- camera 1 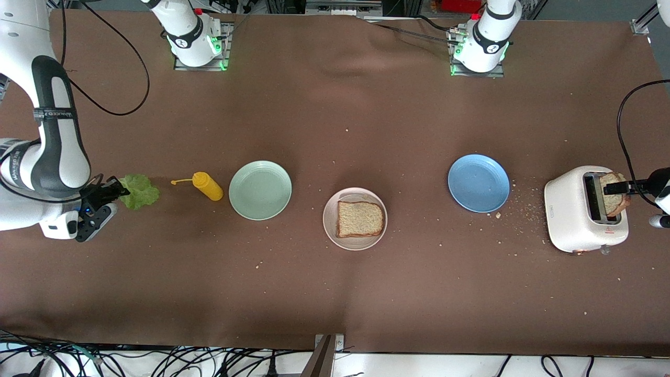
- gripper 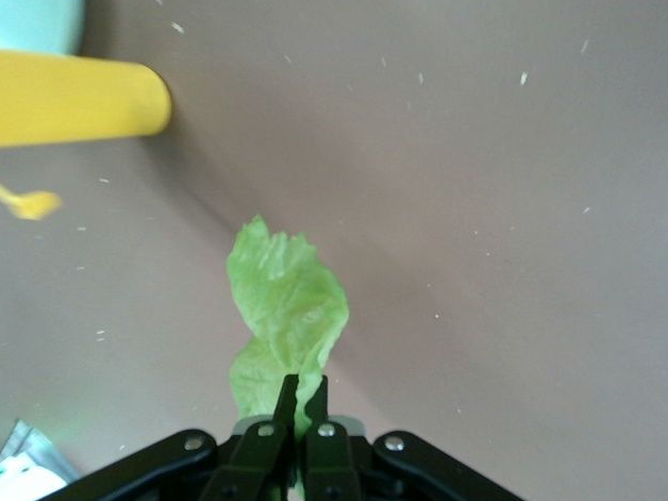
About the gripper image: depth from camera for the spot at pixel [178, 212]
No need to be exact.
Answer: The depth is 319 millimetres.
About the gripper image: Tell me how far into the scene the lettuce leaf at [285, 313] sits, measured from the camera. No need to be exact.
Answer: It's roughly 166 millimetres from the lens.
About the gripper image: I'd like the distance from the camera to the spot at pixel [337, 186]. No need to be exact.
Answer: Estimated at 263 millimetres.
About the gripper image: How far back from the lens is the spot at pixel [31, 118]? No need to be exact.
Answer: Maybe 217 millimetres.
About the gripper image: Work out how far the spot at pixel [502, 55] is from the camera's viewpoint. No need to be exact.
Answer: It's about 207 millimetres away.
